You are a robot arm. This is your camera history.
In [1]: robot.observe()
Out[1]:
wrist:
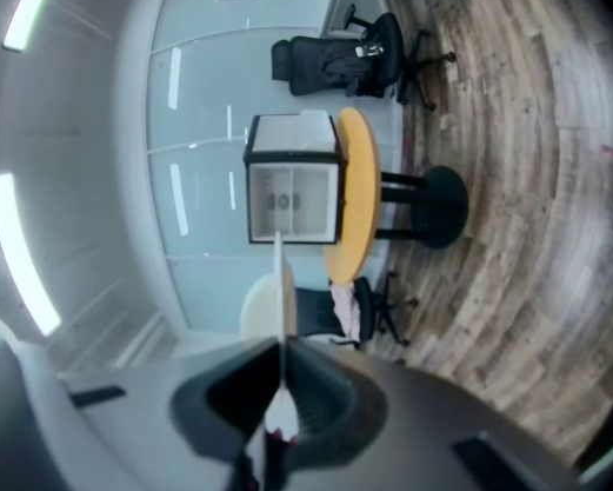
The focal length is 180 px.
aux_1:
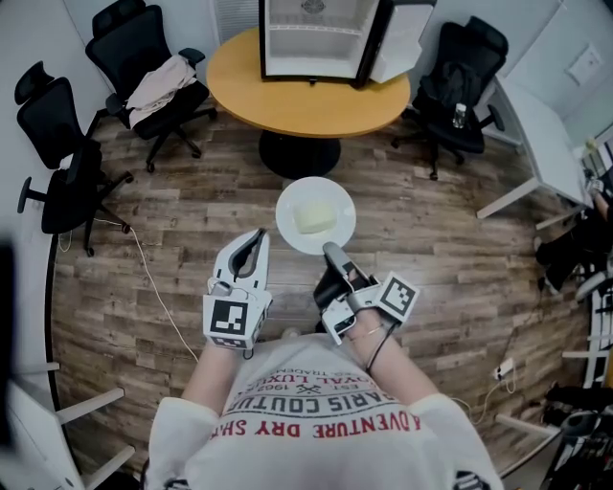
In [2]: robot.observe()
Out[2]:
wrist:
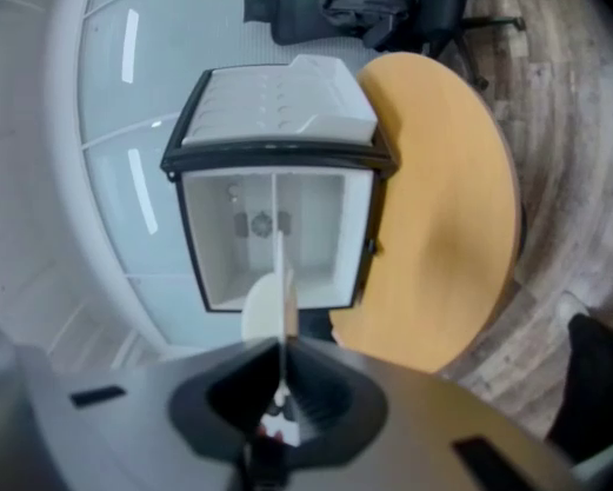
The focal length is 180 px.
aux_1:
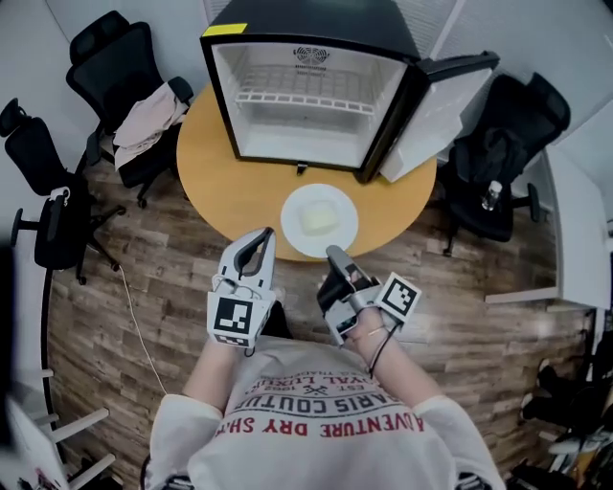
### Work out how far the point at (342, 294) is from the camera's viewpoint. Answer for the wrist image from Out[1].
1.516m

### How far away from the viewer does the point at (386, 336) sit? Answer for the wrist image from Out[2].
0.377m

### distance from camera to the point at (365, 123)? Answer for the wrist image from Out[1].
0.568m

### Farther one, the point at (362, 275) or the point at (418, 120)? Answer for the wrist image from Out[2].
the point at (362, 275)

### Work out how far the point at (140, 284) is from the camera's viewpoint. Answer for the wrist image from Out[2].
1.111m

